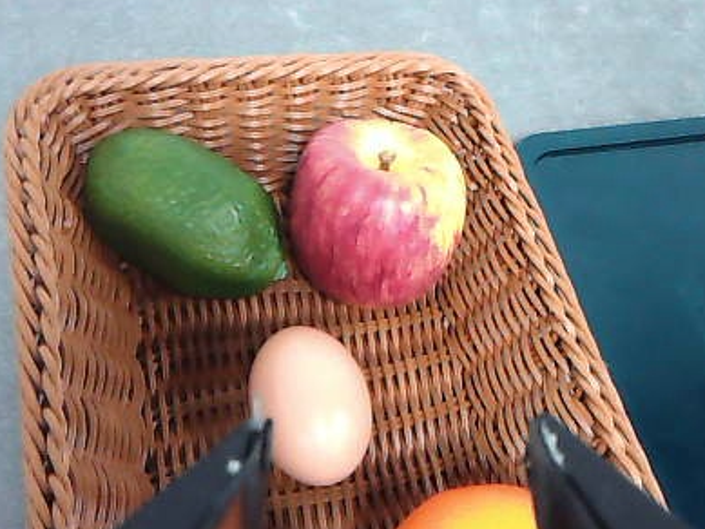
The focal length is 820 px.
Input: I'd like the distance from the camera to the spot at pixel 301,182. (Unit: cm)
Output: Roughly 31.8 centimetres.
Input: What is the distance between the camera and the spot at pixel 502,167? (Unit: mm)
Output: About 342 millimetres.
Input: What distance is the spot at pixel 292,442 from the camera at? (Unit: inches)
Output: About 11.3 inches from the camera.
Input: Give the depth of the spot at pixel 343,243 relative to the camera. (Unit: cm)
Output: It's roughly 30.8 centimetres from the lens.
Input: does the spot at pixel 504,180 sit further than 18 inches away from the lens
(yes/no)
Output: No
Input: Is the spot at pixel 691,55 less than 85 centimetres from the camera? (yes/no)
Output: Yes
